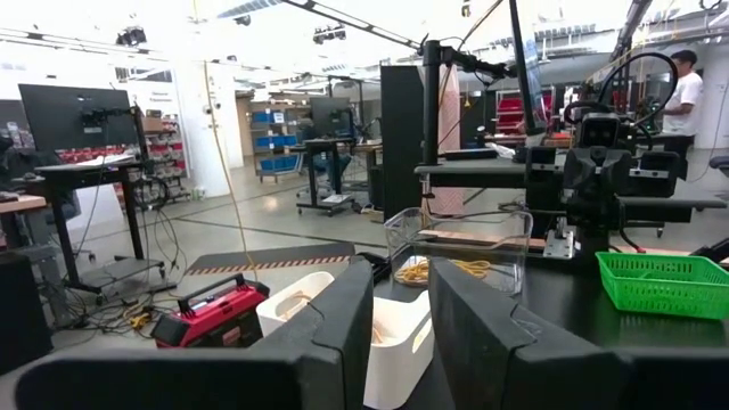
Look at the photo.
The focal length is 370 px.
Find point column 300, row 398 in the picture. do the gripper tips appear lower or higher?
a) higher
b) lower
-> a
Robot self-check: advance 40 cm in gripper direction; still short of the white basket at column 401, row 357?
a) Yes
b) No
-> b
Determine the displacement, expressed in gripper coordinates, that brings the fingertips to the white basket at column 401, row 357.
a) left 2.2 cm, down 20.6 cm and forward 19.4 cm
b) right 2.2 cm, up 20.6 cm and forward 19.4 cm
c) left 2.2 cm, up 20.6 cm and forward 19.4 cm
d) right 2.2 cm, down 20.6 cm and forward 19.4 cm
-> d
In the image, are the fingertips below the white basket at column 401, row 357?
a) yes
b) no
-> b
